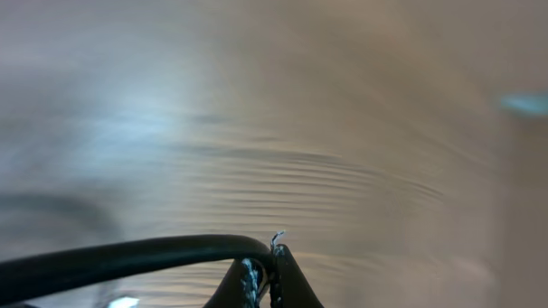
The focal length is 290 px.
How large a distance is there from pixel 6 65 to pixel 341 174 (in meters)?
0.306

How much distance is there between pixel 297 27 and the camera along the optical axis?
11.81 inches

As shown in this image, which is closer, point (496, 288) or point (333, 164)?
point (333, 164)

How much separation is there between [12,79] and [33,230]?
97mm

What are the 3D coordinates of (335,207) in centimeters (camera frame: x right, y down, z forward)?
(7.2, 6.2, 34.4)

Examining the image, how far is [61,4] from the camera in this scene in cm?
19.1

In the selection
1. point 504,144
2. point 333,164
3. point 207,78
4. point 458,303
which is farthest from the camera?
point 504,144

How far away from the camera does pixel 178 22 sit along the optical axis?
9.18 inches

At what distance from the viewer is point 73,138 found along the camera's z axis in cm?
19.8

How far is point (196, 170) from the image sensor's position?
24.8 cm

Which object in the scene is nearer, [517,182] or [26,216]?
[26,216]

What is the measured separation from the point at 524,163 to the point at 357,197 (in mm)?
582

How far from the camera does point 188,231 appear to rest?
0.247m

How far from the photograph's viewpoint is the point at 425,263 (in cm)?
46.1

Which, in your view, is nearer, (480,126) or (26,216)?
(26,216)

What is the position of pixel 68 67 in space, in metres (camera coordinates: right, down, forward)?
(-0.139, -0.059, 0.194)

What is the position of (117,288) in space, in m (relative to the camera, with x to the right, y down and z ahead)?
(-0.118, 0.101, 0.218)

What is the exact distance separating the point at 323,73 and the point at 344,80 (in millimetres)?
33

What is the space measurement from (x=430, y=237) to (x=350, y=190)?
0.689 feet

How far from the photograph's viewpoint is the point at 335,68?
33.2cm

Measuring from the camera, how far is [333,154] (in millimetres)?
336

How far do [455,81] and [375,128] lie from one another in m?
0.220

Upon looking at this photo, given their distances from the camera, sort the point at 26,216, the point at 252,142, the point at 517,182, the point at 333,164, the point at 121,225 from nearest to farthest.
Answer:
1. the point at 26,216
2. the point at 121,225
3. the point at 252,142
4. the point at 333,164
5. the point at 517,182
